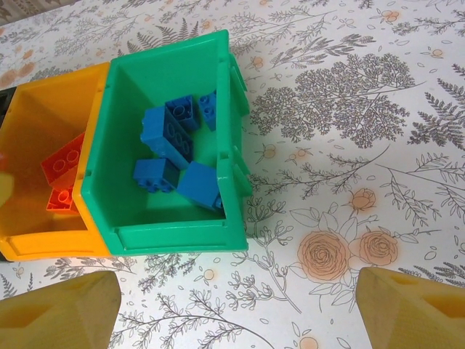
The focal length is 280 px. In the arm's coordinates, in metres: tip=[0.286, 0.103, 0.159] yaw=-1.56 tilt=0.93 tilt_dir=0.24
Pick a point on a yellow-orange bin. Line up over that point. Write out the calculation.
Yellow-orange bin: at (52, 109)
Where the gripper would land: (294, 299)
Offset right in the image ≈ -0.246 m
Offset up in the image ≈ 0.205 m
Image right, in the arm's axes = (cos(yaw), sin(yaw)) = (cos(-1.56), sin(-1.56)) = (0.011, -1.000)
Image up, in the arm's axes = (-sin(yaw), cos(yaw)) = (1.000, 0.011)
Move = offset right × image right + offset up × image up = -0.246 × (0.011, -1.000) + 0.205 × (1.000, 0.011) = (0.202, 0.248) m
Goal = tip + move = (0.286, 0.103) + (0.202, 0.248) = (0.488, 0.351) m
Distance to move = √(0.202² + 0.248²) = 0.320 m
Lined up already (within 0.02 m)? 0.320 ≥ 0.02, so no
